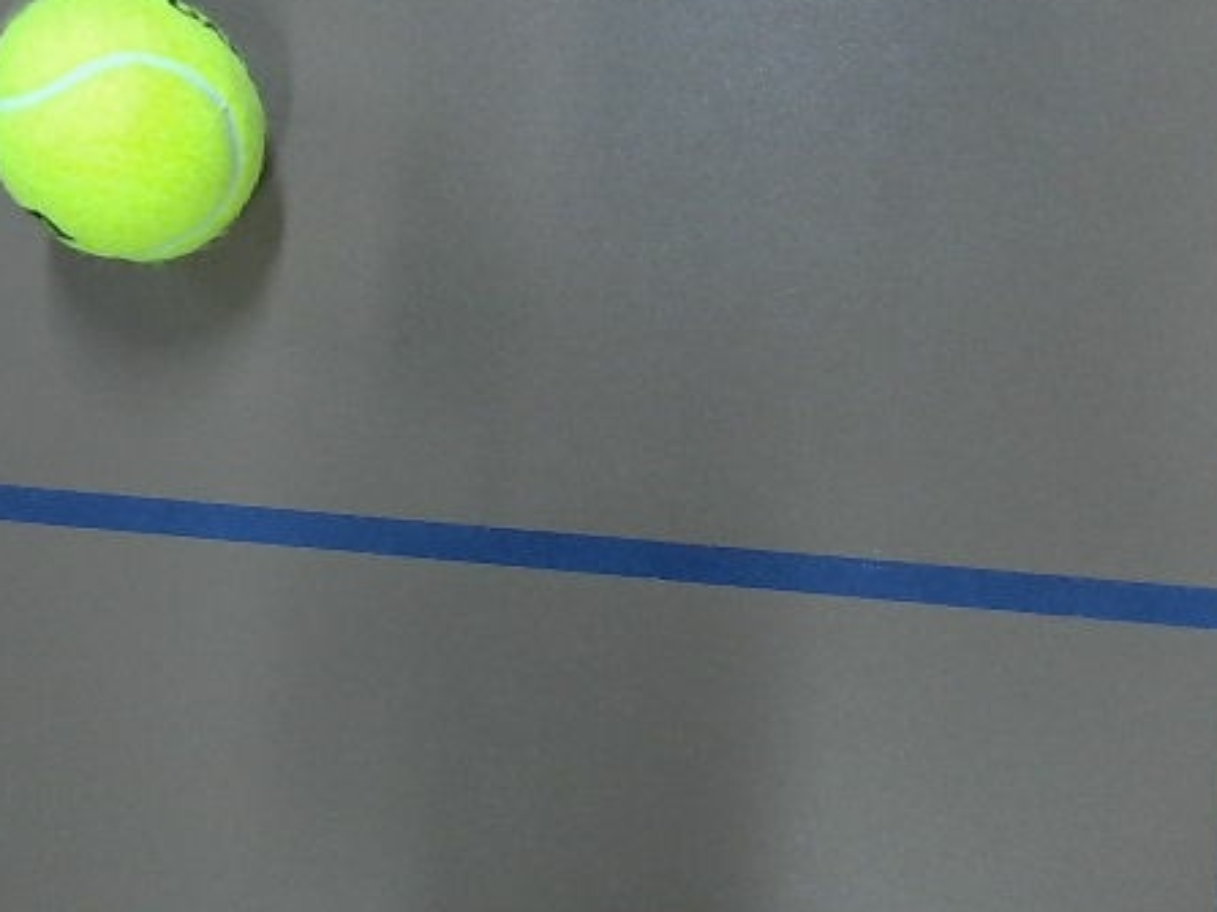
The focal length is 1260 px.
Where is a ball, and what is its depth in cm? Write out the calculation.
Position in the image: (123, 112)
Edges: (41, 219), (206, 16)
Apparent size = sqrt((206 - 41)**2 + (219 - 16)**2) = 262 px
Physical size ~ 6.3 cm
Distance from the camera = focal length * physical size / apparent size = 1260 * 6.3 / 262 = 30.3 cm
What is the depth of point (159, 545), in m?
0.351
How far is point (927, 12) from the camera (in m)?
0.328
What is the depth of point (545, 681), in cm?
33.5
